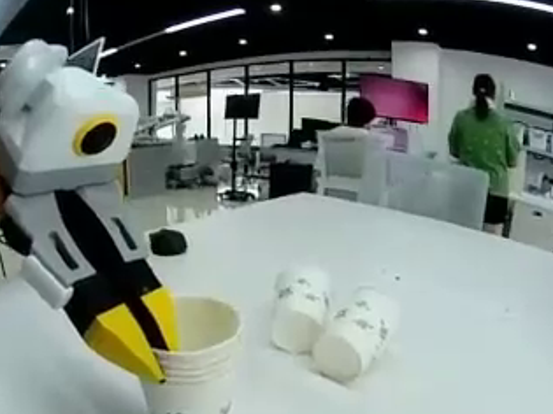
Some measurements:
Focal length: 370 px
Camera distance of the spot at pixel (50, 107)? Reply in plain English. From the lens, the spot at pixel (50, 107) is about 0.16 m away.
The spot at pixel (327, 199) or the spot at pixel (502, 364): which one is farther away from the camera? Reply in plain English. Measured from the camera, the farther of the spot at pixel (327, 199) and the spot at pixel (502, 364) is the spot at pixel (327, 199).
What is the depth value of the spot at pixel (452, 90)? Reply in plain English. Seen from the camera, the spot at pixel (452, 90) lies at a depth of 4.22 m.
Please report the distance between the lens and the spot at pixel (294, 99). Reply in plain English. The depth of the spot at pixel (294, 99) is 5.56 m.
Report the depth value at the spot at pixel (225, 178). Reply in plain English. The camera's distance to the spot at pixel (225, 178) comes out to 5.31 m.
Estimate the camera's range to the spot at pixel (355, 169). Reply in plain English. Relative to the camera, the spot at pixel (355, 169) sits at a depth of 2.30 m.
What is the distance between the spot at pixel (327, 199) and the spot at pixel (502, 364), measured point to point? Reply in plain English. A string stretched from the spot at pixel (327, 199) to the spot at pixel (502, 364) would measure 0.98 m.
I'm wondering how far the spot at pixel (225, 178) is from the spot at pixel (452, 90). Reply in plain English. Measured point to point, the spot at pixel (452, 90) and the spot at pixel (225, 178) are 3.38 m apart.
